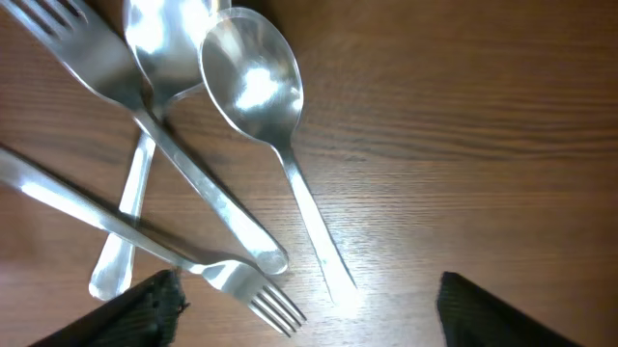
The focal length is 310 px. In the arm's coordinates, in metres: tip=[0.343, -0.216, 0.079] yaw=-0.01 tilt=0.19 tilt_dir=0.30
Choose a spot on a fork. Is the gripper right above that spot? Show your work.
Fork: pixel (68, 27)
Going straight down, the gripper lands at: (278, 179)
Offset right in the picture ~ -0.089 m
Offset up in the picture ~ 0.077 m
Picture right, in the arm's axes = (cos(yaw), sin(yaw)) = (cos(-0.01), sin(-0.01)) = (1.000, -0.010)
Picture up, in the arm's axes = (-sin(yaw), cos(yaw)) = (0.010, 1.000)
Move = offset right * picture right + offset up * picture up = -0.089 * (1.000, -0.010) + 0.077 * (0.010, 1.000) = (-0.088, 0.078) m
Target = tip + move = (0.343, -0.216) + (-0.088, 0.078) = (0.255, -0.138) m
Length of the move = sqrt((-0.088)**2 + 0.078**2) = 0.118 m
Lined up (within 0.02 m)? 0.118 >= 0.02, so no
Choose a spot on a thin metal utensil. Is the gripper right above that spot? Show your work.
Thin metal utensil: pixel (230, 275)
Going straight down, the gripper lands at: (278, 179)
Offset right in the picture ~ -0.031 m
Offset up in the picture ~ -0.062 m
Picture right, in the arm's axes = (cos(yaw), sin(yaw)) = (cos(-0.01), sin(-0.01)) = (1.000, -0.010)
Picture up, in the arm's axes = (-sin(yaw), cos(yaw)) = (0.010, 1.000)
Move = offset right * picture right + offset up * picture up = -0.031 * (1.000, -0.010) + (-0.062) * (0.010, 1.000) = (-0.032, -0.062) m
Target = tip + move = (0.343, -0.216) + (-0.032, -0.062) = (0.311, -0.278) m
Length of the move = sqrt((-0.032)**2 + (-0.062)**2) = 0.070 m
Lined up (within 0.02 m)? 0.070 >= 0.02, so no
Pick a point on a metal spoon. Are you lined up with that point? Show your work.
Metal spoon: pixel (249, 67)
Going straight down, the gripper lands at: (278, 179)
Offset right in the picture ~ -0.013 m
Offset up in the picture ~ 0.060 m
Picture right, in the arm's axes = (cos(yaw), sin(yaw)) = (cos(-0.01), sin(-0.01)) = (1.000, -0.010)
Picture up, in the arm's axes = (-sin(yaw), cos(yaw)) = (0.010, 1.000)
Move = offset right * picture right + offset up * picture up = -0.013 * (1.000, -0.010) + 0.060 * (0.010, 1.000) = (-0.012, 0.060) m
Target = tip + move = (0.343, -0.216) + (-0.012, 0.060) = (0.331, -0.156) m
Length of the move = sqrt((-0.012)**2 + 0.060**2) = 0.061 m
Lined up (within 0.02 m)? 0.061 >= 0.02, so no
